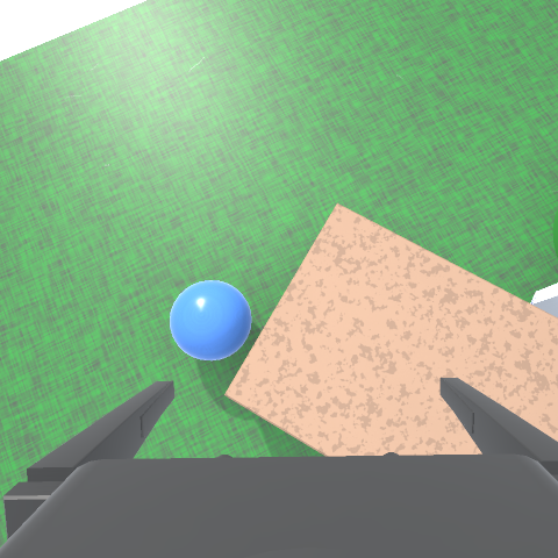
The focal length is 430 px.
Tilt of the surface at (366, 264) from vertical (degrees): 90
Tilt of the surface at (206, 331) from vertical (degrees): 65
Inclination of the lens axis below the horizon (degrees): 76
